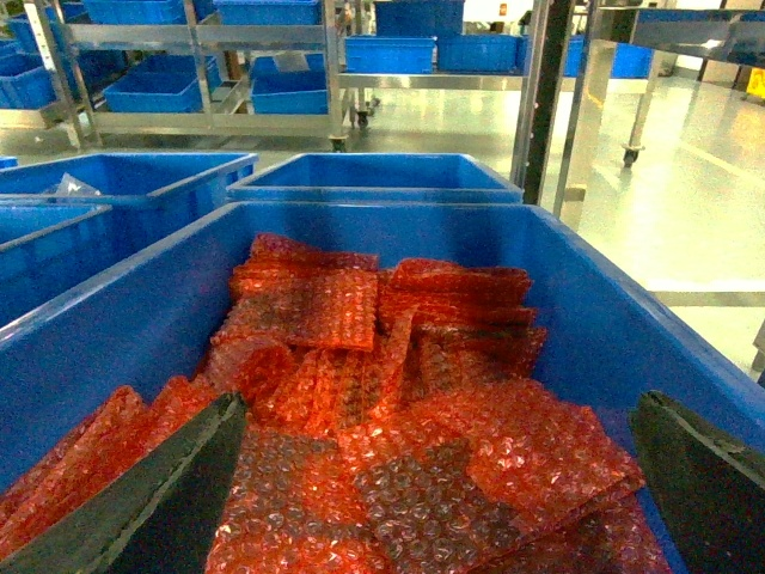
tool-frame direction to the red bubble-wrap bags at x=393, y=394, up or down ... down
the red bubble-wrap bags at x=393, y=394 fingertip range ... 8.8 inches
